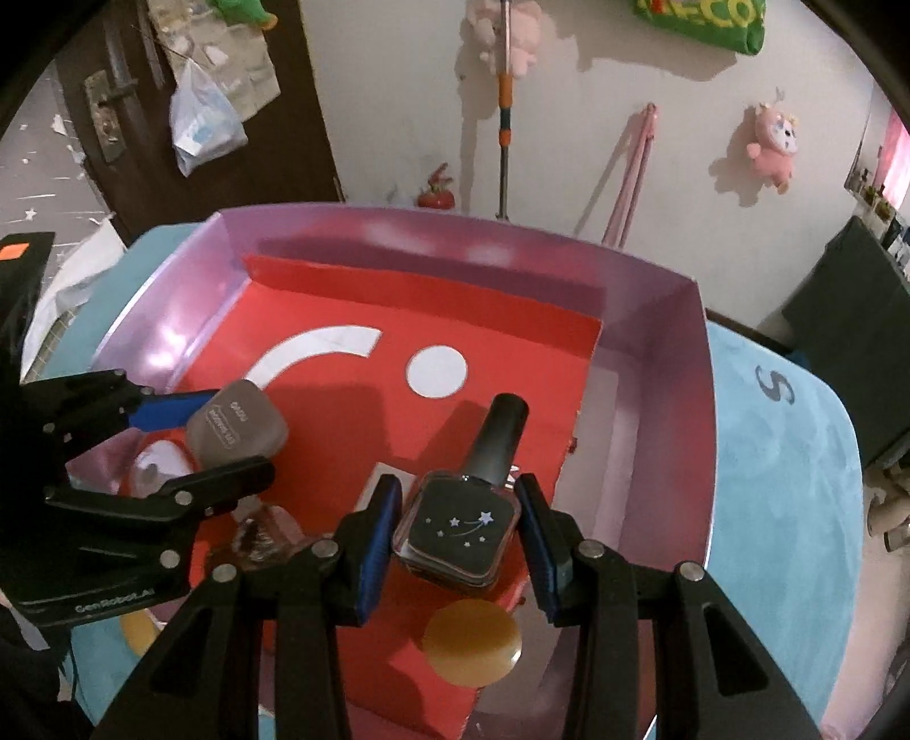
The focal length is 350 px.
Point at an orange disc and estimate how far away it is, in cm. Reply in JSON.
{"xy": [472, 634], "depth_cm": 10.9}
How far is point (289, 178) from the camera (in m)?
0.912
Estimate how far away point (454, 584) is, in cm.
9.8
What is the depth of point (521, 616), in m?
0.127
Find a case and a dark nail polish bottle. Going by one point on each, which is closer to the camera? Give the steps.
Case: at (236, 430), depth ~ 13.8 cm
Dark nail polish bottle: at (460, 526), depth ~ 10.1 cm
Depths: 10.1 < 13.8
Closer: dark nail polish bottle
